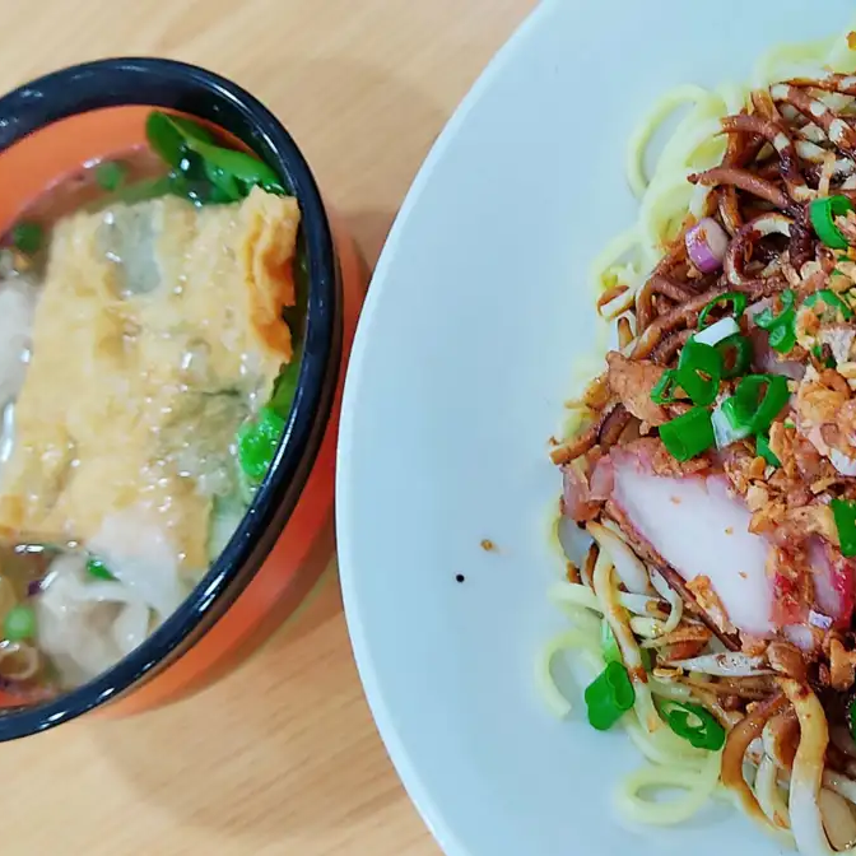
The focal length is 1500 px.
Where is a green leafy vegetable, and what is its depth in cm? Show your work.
Location: (206, 161)
Edges: (144, 128), (284, 192)
Span in the image = sqrt((284 - 144)^2 + (192 - 128)^2) = 154 px
True span: about 3.0 cm
Depth = focal length * true span / span in the image = 1500 * 3.0 / 154 = 29.2 cm
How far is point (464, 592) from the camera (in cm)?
26.2
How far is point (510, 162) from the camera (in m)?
0.27
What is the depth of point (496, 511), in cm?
26.9
